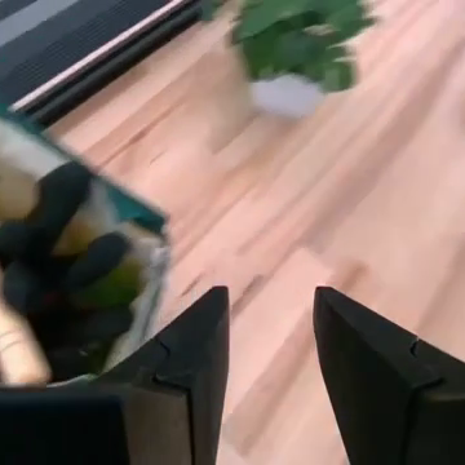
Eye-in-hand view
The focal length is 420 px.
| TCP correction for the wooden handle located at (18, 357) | 4.4 inches to the left and 2.5 inches down |
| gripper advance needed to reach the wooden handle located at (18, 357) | 2.6 inches |
